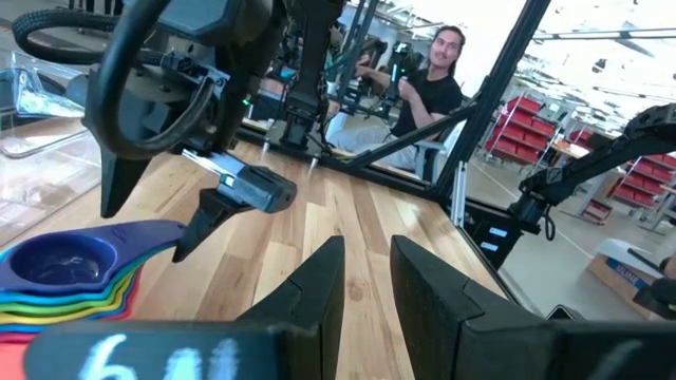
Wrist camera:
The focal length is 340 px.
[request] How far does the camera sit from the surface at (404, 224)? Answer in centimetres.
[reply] ~62.4 cm
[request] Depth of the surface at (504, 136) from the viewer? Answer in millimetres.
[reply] ~4444 mm
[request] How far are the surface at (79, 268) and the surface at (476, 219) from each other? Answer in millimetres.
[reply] ~778 mm
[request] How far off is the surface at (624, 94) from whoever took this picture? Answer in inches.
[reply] ~156.4 in
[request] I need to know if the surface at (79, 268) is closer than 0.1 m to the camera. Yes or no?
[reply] no
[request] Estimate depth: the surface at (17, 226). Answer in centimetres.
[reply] ~30.6 cm
